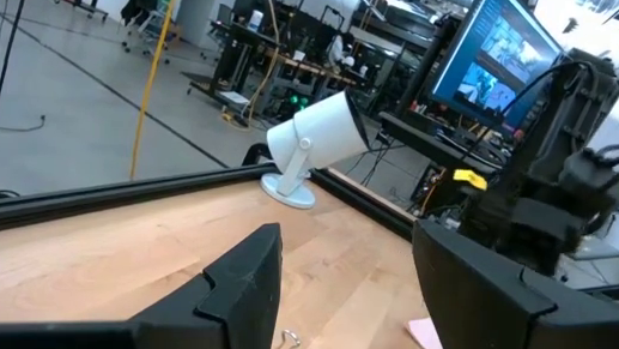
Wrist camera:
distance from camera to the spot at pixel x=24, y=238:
12.8 inches
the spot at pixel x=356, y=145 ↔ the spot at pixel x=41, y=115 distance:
100.5 inches
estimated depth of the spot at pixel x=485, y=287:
2.8 inches
